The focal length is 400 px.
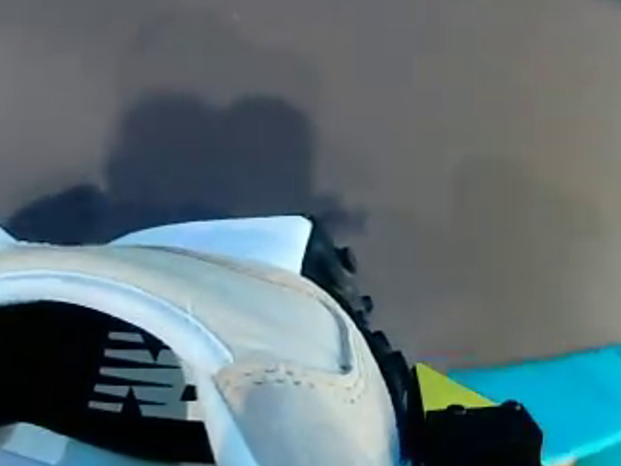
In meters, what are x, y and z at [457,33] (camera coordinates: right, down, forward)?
(0.106, -0.151, 0.261)

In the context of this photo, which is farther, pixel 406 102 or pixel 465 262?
pixel 465 262

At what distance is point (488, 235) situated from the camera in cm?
31.5

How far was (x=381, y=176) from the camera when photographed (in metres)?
0.291

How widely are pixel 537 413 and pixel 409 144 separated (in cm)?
25.8

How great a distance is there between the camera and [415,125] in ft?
0.922

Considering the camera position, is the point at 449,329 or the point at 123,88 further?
the point at 449,329

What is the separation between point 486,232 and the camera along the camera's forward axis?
31.4 cm

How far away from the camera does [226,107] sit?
0.267 meters

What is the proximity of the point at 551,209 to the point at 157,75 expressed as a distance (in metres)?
0.342

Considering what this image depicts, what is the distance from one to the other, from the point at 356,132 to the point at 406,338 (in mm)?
183

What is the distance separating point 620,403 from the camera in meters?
0.275

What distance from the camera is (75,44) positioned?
0.240 meters

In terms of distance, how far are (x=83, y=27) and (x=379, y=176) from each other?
0.840 ft

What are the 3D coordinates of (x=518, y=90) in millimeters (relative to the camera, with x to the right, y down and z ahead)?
(164, -116, 278)

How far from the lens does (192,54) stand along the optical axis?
0.830 feet

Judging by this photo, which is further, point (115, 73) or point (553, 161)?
point (553, 161)

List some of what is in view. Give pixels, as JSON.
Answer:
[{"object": "shoe", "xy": [281, 382]}]
